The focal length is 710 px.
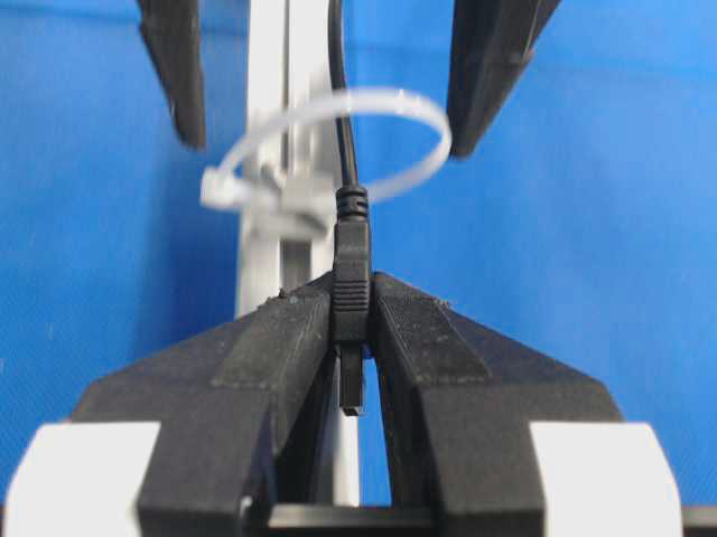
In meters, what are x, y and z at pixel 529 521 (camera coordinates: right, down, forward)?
(0.016, 0.022, 0.060)

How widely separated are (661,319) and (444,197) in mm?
81

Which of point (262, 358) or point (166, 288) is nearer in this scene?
point (262, 358)

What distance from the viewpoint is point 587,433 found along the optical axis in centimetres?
6.7

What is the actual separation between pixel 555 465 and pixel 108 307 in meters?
0.160

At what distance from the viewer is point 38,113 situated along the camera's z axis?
22.7 cm

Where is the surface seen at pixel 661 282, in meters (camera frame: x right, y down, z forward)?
(0.106, 0.006, 0.238)

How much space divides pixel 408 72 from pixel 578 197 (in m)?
0.077

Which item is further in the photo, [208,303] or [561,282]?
[561,282]

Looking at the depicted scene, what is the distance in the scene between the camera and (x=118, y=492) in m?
0.062

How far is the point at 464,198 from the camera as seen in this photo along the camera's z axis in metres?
0.241

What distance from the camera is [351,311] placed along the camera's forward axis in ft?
0.448

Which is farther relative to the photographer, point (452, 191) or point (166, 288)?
point (452, 191)

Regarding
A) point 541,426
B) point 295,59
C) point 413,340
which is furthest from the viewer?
point 295,59

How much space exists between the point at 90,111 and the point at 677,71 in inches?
9.11

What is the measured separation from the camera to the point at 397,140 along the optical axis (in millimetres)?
249

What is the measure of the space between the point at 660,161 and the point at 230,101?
0.160m

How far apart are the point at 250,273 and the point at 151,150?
0.226ft

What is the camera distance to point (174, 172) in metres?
0.225

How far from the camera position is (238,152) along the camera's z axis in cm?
18.2

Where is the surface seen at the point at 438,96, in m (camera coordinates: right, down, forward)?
(0.034, -0.062, 0.262)

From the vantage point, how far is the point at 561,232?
0.241m

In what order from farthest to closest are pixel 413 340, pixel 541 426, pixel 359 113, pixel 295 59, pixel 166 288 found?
pixel 359 113
pixel 295 59
pixel 166 288
pixel 413 340
pixel 541 426
